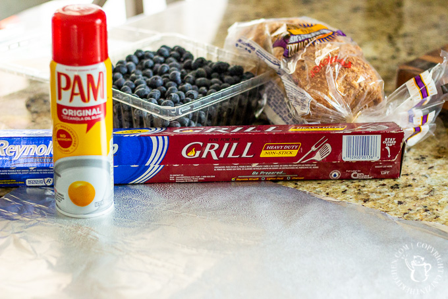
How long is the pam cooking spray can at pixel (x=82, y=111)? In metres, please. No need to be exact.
0.20 m

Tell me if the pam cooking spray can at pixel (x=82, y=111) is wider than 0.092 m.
No

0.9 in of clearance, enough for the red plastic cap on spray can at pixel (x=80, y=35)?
No

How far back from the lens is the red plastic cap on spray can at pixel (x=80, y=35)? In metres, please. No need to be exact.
0.67 m

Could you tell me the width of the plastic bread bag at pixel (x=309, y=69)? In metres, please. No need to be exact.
0.13 m

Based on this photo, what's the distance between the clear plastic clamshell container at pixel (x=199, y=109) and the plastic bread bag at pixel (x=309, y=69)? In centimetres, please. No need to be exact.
14 cm

